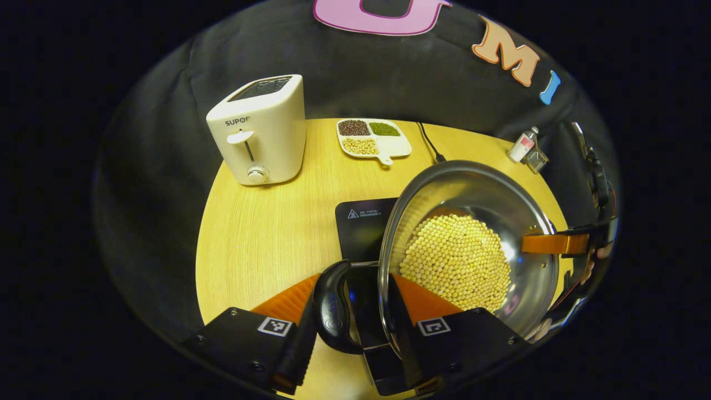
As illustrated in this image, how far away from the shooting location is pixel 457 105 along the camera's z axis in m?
0.383

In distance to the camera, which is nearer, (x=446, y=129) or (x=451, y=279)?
(x=451, y=279)

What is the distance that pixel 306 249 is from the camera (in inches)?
7.97

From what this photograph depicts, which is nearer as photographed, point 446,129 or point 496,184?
point 496,184

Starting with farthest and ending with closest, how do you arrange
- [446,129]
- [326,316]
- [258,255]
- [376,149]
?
[446,129] → [376,149] → [258,255] → [326,316]

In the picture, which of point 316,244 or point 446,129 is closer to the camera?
point 316,244

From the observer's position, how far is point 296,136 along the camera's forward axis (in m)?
0.220

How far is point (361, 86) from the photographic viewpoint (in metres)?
0.337

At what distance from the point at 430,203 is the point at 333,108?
373 mm

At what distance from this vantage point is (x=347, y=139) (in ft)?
1.019

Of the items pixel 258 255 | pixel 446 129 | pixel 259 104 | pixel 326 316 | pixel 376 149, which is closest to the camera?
pixel 326 316

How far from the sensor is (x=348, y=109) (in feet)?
1.313

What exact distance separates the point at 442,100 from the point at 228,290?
64.1 centimetres

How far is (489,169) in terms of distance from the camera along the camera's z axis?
0.520 feet

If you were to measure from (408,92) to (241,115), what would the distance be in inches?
15.71

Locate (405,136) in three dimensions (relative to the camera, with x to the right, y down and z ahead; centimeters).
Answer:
(10.7, -16.9, 35.0)

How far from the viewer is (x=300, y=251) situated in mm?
200

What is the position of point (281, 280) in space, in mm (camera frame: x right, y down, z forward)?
(-86, 99, 176)

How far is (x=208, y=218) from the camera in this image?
7.86 inches

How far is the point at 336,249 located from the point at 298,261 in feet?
0.162

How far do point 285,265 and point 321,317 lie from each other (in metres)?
0.115

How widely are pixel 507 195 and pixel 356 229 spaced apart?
20.4 cm

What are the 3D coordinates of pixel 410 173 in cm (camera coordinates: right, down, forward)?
(9.8, -6.4, 30.3)
